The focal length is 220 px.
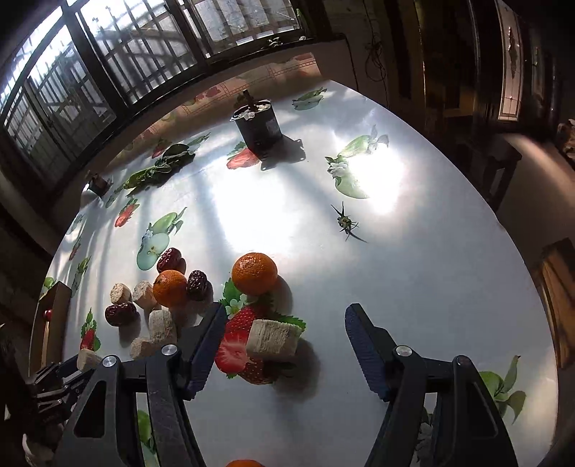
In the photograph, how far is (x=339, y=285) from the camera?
0.15 metres

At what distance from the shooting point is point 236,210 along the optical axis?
9.18 inches

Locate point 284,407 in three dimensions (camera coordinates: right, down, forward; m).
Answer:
(0.000, 0.101, 0.114)

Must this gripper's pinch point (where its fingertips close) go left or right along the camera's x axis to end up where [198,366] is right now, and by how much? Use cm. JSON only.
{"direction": "left", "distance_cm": 3.4}

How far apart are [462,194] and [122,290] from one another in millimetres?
336

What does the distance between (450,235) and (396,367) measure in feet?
0.34

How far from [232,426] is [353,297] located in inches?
4.98

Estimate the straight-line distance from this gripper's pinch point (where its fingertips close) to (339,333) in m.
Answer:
0.04

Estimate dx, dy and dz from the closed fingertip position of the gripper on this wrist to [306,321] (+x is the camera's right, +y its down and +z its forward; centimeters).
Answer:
(1.4, 1.3, 1.5)

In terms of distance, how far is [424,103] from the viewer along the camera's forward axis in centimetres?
75.4

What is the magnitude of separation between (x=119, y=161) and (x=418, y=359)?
834mm

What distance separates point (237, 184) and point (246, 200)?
4.0 centimetres

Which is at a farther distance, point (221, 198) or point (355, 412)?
point (221, 198)

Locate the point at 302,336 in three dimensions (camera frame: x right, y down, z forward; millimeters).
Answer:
(12, 59, 139)

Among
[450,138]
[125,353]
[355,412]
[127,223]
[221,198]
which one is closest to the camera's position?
[355,412]

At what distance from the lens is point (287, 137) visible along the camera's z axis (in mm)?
298

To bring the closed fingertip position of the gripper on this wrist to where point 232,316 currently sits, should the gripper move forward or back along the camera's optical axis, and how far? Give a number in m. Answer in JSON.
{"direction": "forward", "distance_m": 0.034}

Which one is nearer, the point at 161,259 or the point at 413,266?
the point at 413,266

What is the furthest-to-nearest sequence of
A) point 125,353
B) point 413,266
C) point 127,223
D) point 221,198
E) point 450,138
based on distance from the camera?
point 450,138
point 127,223
point 221,198
point 125,353
point 413,266

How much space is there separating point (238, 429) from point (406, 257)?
0.557 ft

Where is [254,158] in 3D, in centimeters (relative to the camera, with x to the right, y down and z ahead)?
(-4.1, -12.3, 28.7)

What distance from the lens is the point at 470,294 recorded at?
9.9cm

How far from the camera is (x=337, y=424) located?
9.8 centimetres

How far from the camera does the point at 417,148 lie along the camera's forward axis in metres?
0.15

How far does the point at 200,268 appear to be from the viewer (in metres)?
0.20

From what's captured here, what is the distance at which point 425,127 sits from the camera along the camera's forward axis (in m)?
0.86

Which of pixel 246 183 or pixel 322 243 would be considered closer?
pixel 322 243
